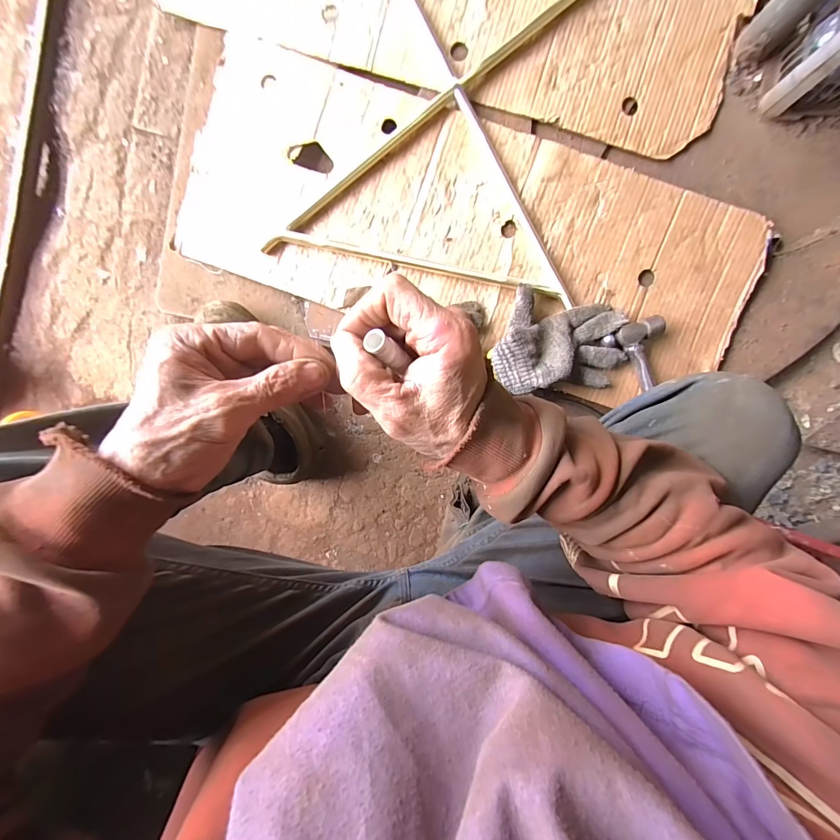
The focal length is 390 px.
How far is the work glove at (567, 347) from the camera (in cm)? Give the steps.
Edge pixels: (488, 355), (626, 355)
True size ≈ 19.7 cm
Apparent size = 626 − 488 = 138 px
Depth = focal length × true size ÷ apparent size = 390 × 19.7 ÷ 138 = 55.7 cm
